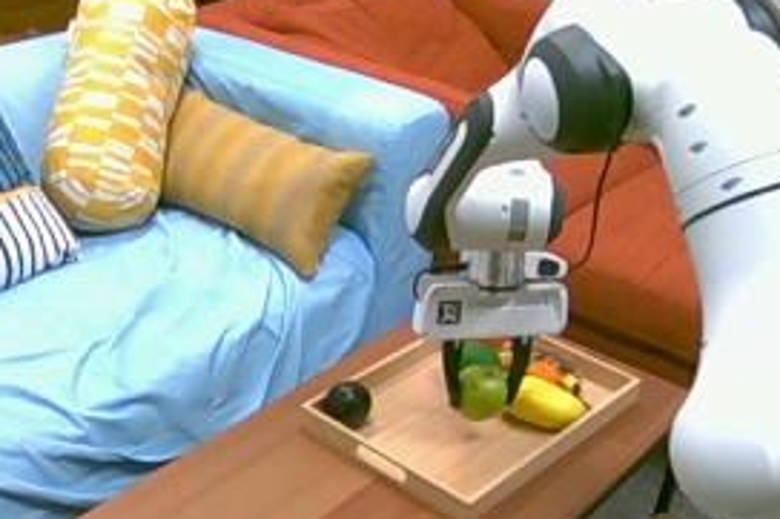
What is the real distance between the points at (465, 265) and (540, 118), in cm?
34.4
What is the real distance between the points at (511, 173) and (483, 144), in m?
0.160
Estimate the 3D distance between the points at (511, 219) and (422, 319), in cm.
19.3
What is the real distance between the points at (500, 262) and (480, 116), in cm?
28.0
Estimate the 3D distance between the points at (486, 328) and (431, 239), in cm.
19.9
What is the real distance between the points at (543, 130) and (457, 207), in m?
0.171
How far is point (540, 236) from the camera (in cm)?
129.2
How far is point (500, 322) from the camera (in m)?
1.444
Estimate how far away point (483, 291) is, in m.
1.421
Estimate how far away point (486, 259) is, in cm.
139.3
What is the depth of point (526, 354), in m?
1.474
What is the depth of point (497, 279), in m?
1.397
